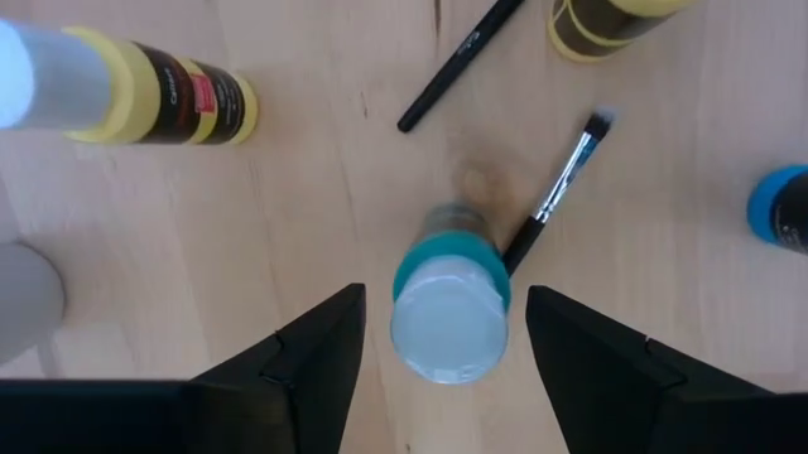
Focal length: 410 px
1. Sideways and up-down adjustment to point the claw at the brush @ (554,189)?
right 0.053 m, up 0.012 m
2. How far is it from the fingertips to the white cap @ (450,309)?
0.019 m
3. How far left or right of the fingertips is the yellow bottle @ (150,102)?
left 0.090 m
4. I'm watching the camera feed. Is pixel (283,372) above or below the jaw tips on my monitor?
below
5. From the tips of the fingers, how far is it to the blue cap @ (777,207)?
0.141 m
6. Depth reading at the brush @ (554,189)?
0.176 m
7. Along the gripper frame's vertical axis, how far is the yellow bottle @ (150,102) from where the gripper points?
up 0.050 m
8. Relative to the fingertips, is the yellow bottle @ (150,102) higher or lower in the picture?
higher
